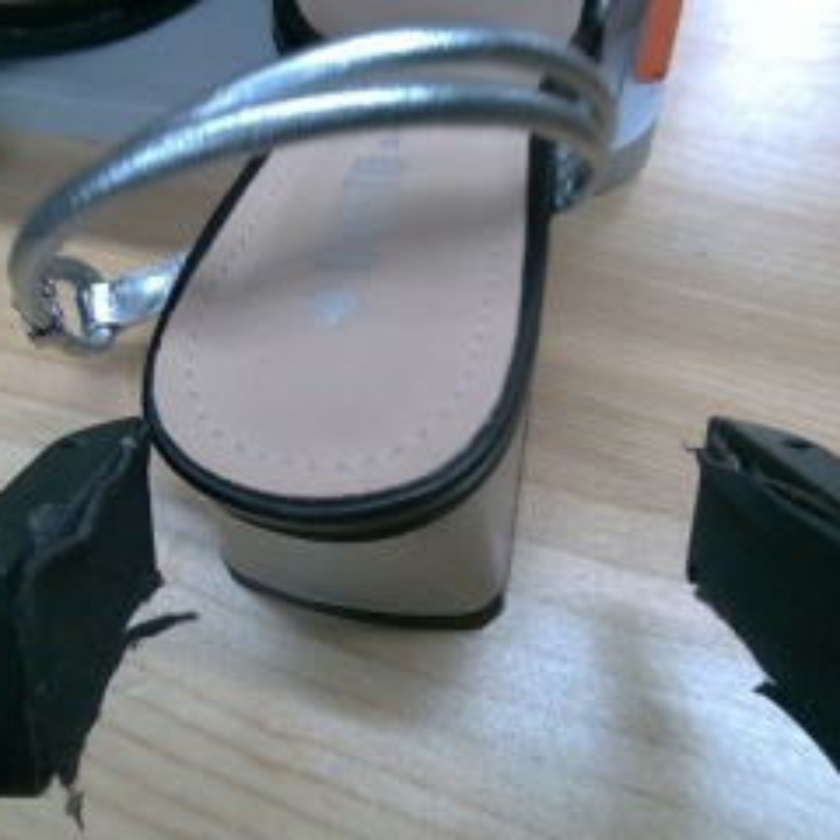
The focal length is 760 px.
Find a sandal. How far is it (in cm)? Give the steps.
Pixel: (344, 344)
Opposite edges: (46, 203), (542, 328)
Size in the image = √((542 - 46)² + (328 - 203)²) = 512 px
Real size ≈ 7.1 cm
Depth = focal length · real size / size in the image = 760 · 7.1 / 512 = 10.5 cm
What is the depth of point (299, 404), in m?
0.096
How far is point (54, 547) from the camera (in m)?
0.069
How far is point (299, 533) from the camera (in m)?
0.094
